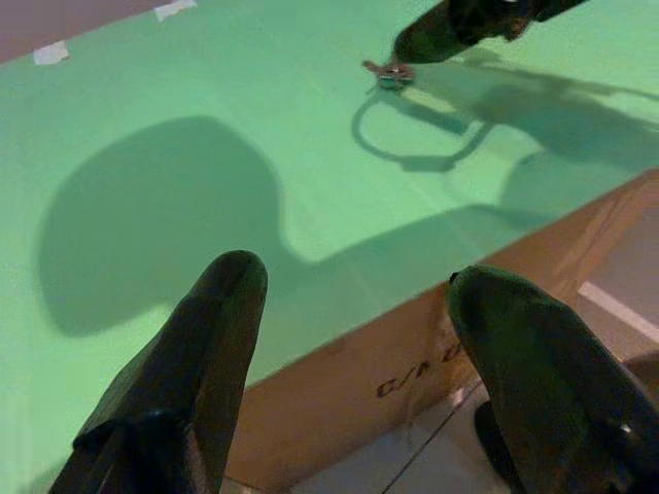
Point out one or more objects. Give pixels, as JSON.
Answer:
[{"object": "cardboard box", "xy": [412, 360]}]

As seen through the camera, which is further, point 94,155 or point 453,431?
point 453,431

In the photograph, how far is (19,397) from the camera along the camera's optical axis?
0.202 meters

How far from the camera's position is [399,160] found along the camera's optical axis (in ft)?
0.887

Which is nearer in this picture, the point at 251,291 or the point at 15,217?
the point at 251,291

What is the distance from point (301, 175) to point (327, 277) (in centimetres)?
7.7

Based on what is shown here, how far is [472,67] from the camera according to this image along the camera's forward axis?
315 millimetres

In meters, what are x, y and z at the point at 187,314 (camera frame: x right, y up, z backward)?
(-0.025, -0.012, -0.073)

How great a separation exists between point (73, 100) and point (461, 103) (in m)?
0.315

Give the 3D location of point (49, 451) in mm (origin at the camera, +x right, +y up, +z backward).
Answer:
(-130, -94, -188)

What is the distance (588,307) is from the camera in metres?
0.682

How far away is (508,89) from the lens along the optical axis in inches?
11.87

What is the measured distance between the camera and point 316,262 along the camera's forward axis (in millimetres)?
234

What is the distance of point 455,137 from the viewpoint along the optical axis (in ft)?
0.913

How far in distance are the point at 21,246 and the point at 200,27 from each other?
0.261 meters

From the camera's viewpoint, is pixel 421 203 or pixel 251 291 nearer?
pixel 251 291

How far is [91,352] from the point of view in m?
0.213

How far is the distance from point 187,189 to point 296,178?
72 mm
